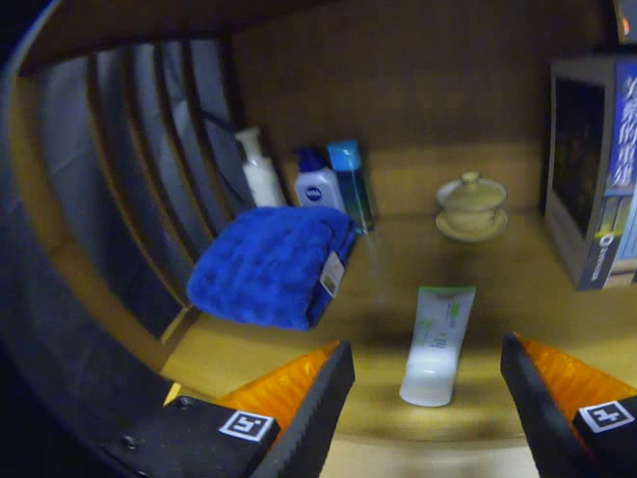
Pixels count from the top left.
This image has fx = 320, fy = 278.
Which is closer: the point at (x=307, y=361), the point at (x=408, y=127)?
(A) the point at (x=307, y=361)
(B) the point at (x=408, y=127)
(A) the point at (x=307, y=361)
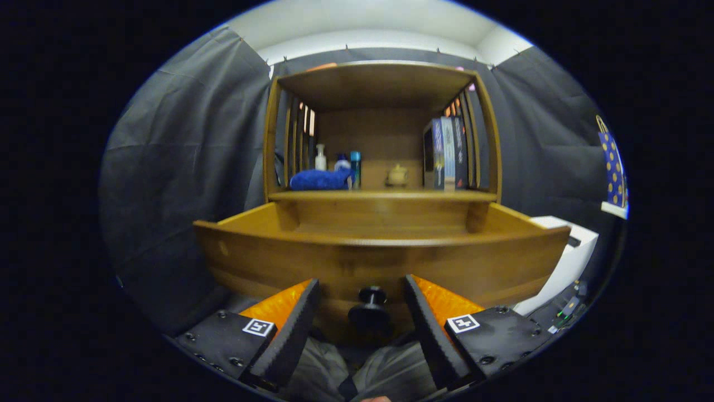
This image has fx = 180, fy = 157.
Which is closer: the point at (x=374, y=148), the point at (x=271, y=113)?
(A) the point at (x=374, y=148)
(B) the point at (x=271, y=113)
(B) the point at (x=271, y=113)
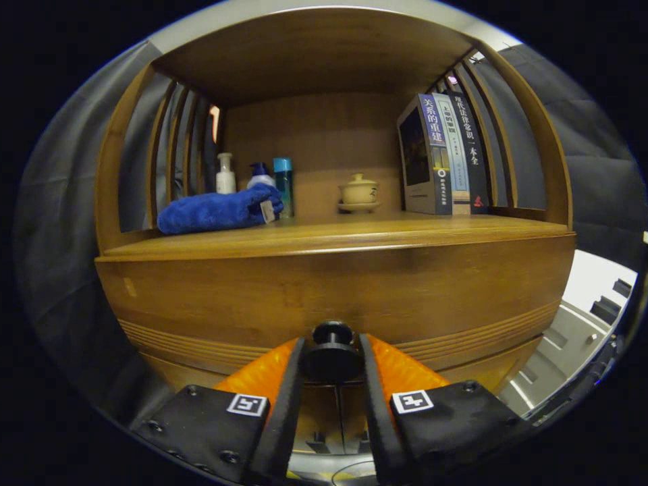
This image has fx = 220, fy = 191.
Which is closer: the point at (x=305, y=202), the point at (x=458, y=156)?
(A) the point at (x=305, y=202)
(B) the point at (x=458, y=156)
(B) the point at (x=458, y=156)
